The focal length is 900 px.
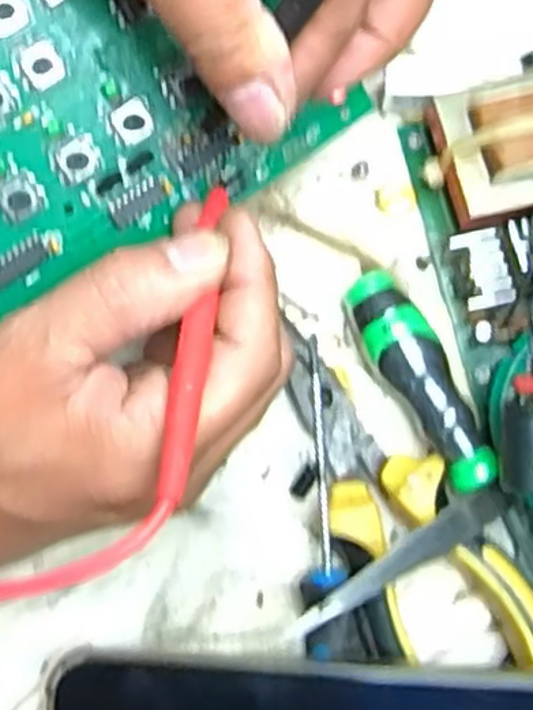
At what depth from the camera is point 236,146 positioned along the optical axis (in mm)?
290

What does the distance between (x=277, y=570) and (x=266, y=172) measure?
131 mm

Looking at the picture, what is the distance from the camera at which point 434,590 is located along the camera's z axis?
314 mm

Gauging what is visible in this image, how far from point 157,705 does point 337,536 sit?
2.90 inches

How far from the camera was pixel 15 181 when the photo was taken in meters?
0.272

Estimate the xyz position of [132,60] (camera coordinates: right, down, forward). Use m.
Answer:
(-0.042, -0.093, 0.276)

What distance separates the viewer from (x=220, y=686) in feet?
0.898

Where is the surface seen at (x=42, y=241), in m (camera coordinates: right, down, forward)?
(-0.072, -0.036, 0.281)

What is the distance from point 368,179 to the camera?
34.5 centimetres

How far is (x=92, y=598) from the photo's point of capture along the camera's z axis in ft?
0.977

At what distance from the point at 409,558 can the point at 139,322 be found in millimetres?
110

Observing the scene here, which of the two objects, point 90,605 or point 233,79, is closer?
point 233,79

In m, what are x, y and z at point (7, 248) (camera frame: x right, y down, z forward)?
(-0.083, -0.034, 0.280)

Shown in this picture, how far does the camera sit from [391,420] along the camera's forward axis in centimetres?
31.7

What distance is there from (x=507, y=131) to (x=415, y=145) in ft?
0.150

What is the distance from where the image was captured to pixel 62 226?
0.932 feet

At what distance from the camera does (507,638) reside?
1.007ft

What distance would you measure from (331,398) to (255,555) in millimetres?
58

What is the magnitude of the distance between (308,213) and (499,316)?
0.249 feet
